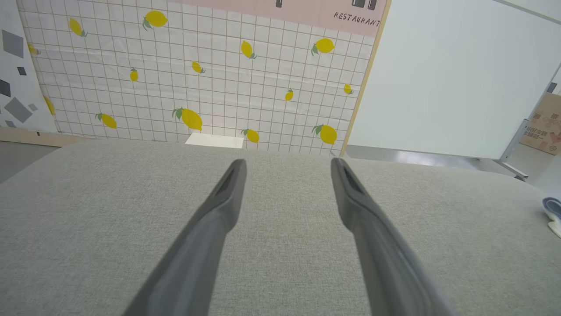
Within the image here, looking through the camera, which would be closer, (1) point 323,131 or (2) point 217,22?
(2) point 217,22

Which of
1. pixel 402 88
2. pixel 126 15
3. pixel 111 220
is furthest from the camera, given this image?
pixel 402 88

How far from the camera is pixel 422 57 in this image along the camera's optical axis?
98.4 centimetres

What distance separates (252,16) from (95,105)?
71.0 centimetres

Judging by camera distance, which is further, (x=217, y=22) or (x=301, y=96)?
(x=301, y=96)

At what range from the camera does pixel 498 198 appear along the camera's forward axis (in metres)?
0.393

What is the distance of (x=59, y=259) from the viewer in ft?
0.612

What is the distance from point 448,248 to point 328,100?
2.293 ft

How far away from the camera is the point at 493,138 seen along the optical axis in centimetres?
123.5

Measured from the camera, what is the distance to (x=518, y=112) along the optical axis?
1.157 metres

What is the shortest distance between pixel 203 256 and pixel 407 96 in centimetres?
125.0

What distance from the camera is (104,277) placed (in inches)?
7.11

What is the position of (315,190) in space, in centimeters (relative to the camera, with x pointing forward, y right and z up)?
(32.7, 5.4, -6.2)

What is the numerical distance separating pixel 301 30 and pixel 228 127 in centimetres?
46.7

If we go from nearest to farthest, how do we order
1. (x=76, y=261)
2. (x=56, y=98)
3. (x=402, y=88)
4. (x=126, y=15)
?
(x=76, y=261) < (x=126, y=15) < (x=56, y=98) < (x=402, y=88)

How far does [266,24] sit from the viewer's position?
73.3 centimetres

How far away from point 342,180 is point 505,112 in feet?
5.444

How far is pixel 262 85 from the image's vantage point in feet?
2.731

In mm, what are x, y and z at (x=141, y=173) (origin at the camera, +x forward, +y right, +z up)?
(314, -206, -35)

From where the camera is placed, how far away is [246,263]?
0.210 m

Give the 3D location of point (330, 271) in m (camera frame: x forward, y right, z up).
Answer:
(0.214, 0.051, -0.124)

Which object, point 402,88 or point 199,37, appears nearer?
point 199,37

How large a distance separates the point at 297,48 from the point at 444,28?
0.714 m
